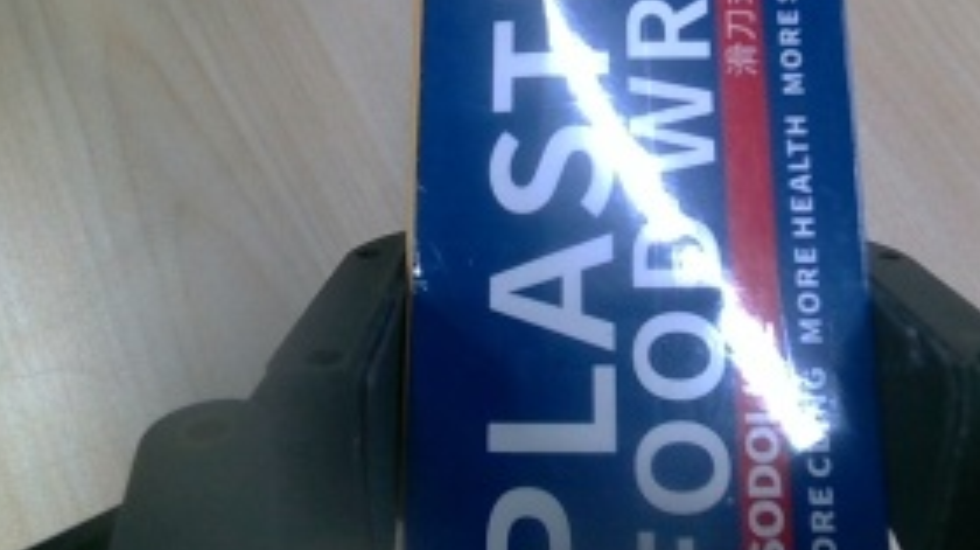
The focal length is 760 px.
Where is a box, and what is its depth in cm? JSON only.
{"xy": [649, 520], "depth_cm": 6.6}
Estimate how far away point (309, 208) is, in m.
0.141
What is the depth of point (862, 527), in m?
0.066
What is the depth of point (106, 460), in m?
0.135
